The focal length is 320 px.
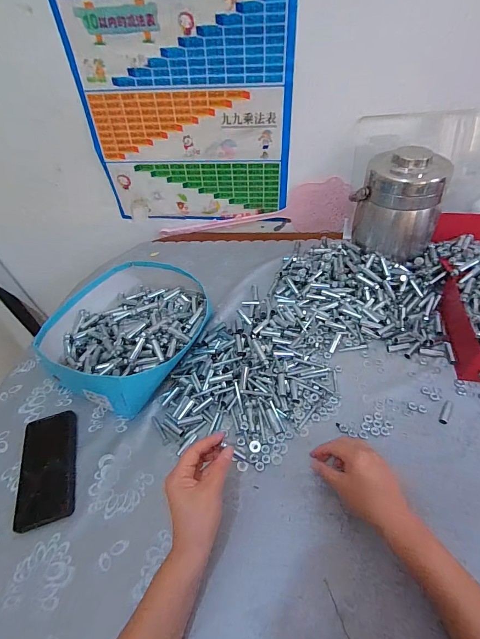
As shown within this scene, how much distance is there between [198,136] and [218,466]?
0.71 meters

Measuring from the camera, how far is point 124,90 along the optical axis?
71.5 centimetres

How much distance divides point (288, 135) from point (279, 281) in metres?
0.33

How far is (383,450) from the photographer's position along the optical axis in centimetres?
45.8

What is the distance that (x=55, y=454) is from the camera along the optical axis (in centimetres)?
49.7

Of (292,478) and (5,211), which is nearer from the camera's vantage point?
(292,478)

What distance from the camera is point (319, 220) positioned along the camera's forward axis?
86.4 cm

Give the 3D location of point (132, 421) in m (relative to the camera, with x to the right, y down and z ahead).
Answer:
(-0.177, 0.169, 0.531)

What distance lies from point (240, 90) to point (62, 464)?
0.77m

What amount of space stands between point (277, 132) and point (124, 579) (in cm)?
83.9

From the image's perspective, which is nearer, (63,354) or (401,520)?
(401,520)

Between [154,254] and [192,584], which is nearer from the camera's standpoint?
[192,584]

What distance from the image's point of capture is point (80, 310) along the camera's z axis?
63.8 centimetres

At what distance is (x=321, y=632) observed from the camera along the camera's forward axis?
1.111ft

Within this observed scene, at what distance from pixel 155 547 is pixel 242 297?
0.47m

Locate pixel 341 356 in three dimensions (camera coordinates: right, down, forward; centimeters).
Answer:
(18.3, 6.8, 58.2)

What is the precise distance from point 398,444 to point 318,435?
0.368ft

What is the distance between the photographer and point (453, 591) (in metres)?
0.30

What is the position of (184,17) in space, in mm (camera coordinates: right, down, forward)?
(-104, -562, 625)

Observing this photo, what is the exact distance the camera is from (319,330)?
2.034 feet

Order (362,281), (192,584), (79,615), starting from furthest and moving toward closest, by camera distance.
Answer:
(362,281), (79,615), (192,584)

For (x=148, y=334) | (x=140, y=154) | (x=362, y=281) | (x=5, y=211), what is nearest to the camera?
(x=148, y=334)

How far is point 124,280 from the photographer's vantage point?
0.69 metres
